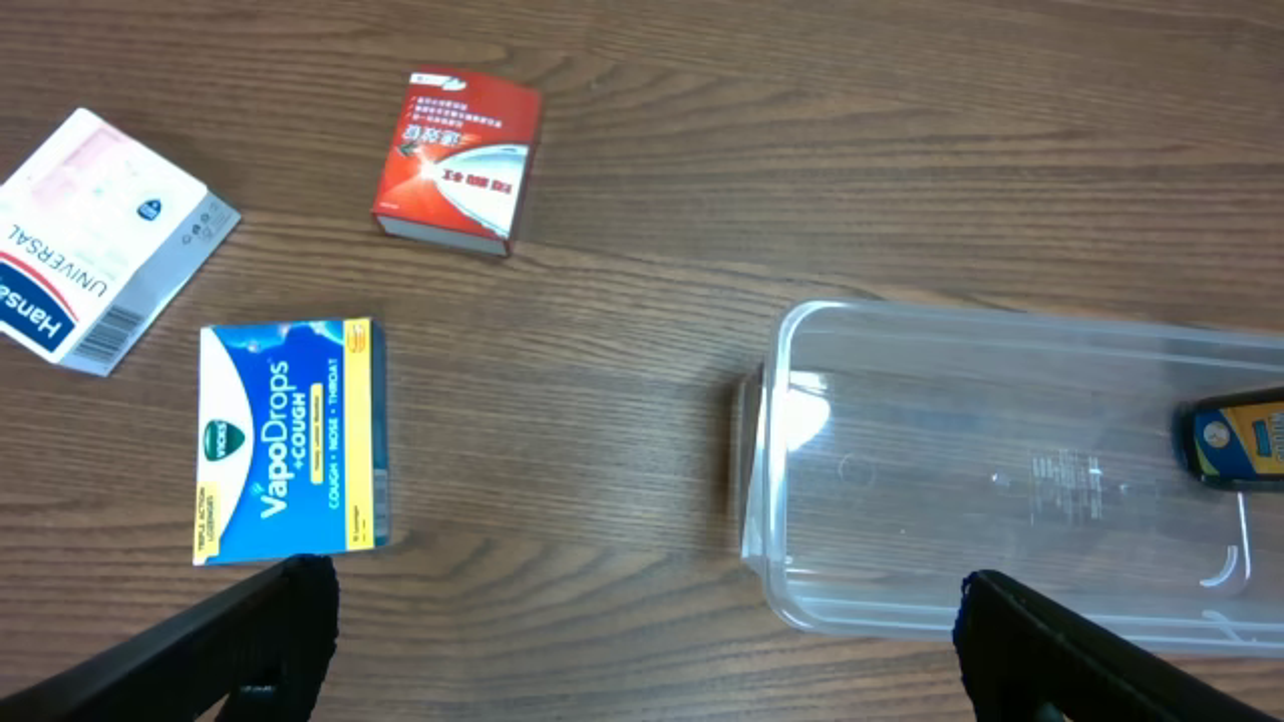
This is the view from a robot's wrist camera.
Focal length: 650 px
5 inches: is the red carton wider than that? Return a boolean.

false

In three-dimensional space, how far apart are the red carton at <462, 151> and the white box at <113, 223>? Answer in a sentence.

The Euclidean distance from the red carton at <462, 151> to the white box at <113, 223> measures 6.7 inches.

